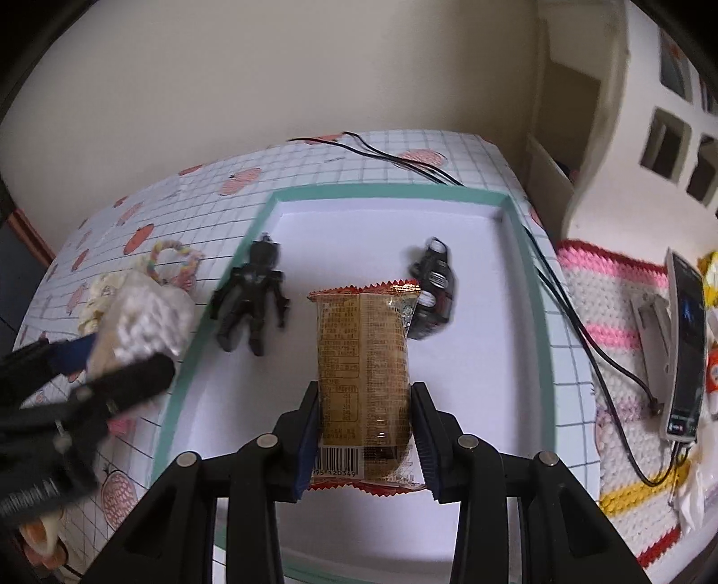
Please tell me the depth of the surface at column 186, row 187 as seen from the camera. 37.6 centimeters
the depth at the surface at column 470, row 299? 18.8 centimeters
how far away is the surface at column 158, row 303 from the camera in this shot 9.0 centimeters
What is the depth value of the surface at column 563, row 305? 17.5 centimeters
